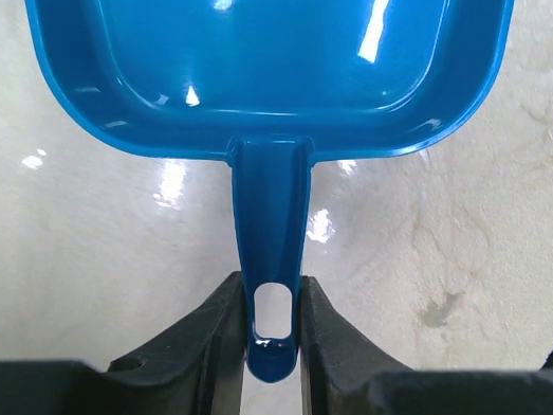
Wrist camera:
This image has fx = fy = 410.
Question: Please report the distance between the lens and point (68, 166). Reply in plain English.
Answer: 16.7 cm, roughly.

Question: Let me know whether point (381, 114) is farther from the camera than 20 cm.
Answer: No.

Question: Is point (99, 18) set back farther from the camera than point (458, 138)?
Answer: No.

Question: camera to point (261, 185) distance pls
Reply in plain English.
Answer: I'd say 11.5 cm.

Question: Can you tell how far point (374, 119) is from the camera? Reply in plain English.
Answer: 12.8 cm.

